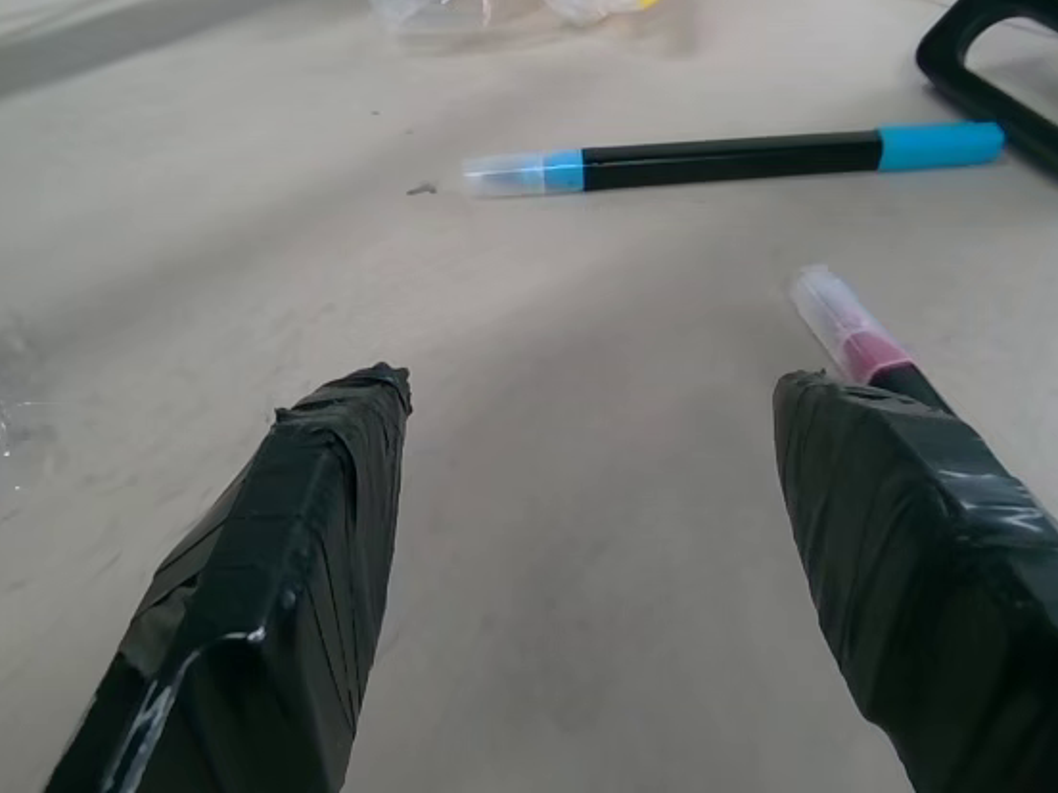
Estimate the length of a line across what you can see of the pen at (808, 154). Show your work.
Real size ≈ 14.8 cm
Edges: (466, 178), (1004, 141)
Size in pixels = √((1004 − 466)² + (178 − 141)²) = 539 px
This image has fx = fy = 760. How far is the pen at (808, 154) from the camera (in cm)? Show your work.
Depth = focal length × real size ÷ size in pixels = 760 × 14.8 ÷ 539 = 20.9 cm
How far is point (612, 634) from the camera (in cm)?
12.3
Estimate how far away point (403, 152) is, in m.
0.236
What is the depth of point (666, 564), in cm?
13.2
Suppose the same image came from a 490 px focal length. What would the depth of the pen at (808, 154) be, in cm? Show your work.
Depth = focal length × real size ÷ size in pixels = 490 × 14.8 ÷ 539 = 13.5 cm
